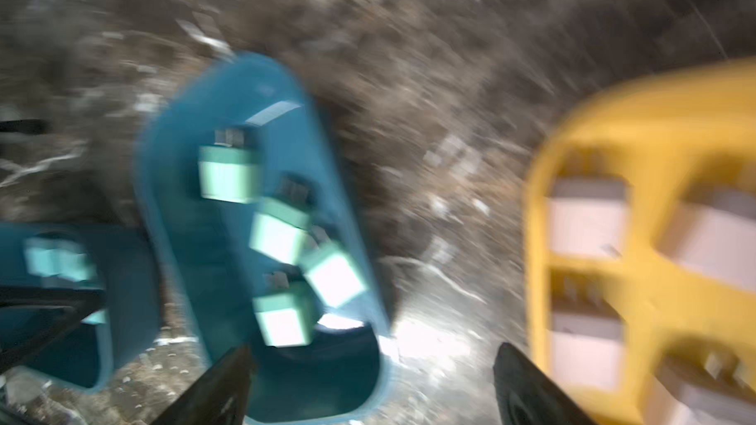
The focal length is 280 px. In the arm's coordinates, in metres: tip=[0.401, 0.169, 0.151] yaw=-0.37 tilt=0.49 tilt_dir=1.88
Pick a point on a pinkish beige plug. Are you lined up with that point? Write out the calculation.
Pinkish beige plug: pixel (587, 212)
Spot straight below the gripper: (422, 248)
Error right in the picture ~ 0.098 m
Error up in the picture ~ 0.038 m
Picture right, in the arm's axes = (cos(yaw), sin(yaw)) = (cos(-0.37), sin(-0.37)) = (0.932, -0.362)
Picture up, in the arm's axes = (-sin(yaw), cos(yaw)) = (0.362, 0.932)
Move = error right * picture right + error up * picture up = 0.098 * (0.932, -0.362) + 0.038 * (0.362, 0.932) = (0.105, 0.000) m
Goal = tip + move = (0.401, 0.169) + (0.105, 0.000) = (0.506, 0.169) m
Length of the move = sqrt(0.105**2 + 0.000**2) = 0.105 m
Lined up (within 0.02 m)? 0.105 >= 0.02, so no
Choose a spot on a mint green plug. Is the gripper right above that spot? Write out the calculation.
Mint green plug: pixel (286, 315)
Spot straight below the gripper: (422, 248)
Error right in the picture ~ -0.111 m
Error up in the picture ~ -0.058 m
Picture right, in the arm's axes = (cos(yaw), sin(yaw)) = (cos(-0.37), sin(-0.37)) = (0.932, -0.362)
Picture up, in the arm's axes = (-sin(yaw), cos(yaw)) = (0.362, 0.932)
Move = error right * picture right + error up * picture up = -0.111 * (0.932, -0.362) + (-0.058) * (0.362, 0.932) = (-0.124, -0.014) m
Goal = tip + move = (0.401, 0.169) + (-0.124, -0.014) = (0.277, 0.155) m
Length of the move = sqrt((-0.124)**2 + (-0.014)**2) = 0.125 m
Lined up (within 0.02 m)? 0.125 >= 0.02, so no
